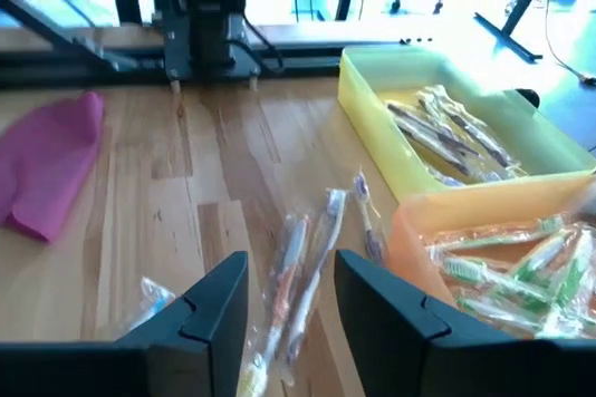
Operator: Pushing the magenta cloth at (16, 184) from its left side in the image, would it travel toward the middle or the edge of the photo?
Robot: the middle
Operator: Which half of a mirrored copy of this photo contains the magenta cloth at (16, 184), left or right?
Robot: right
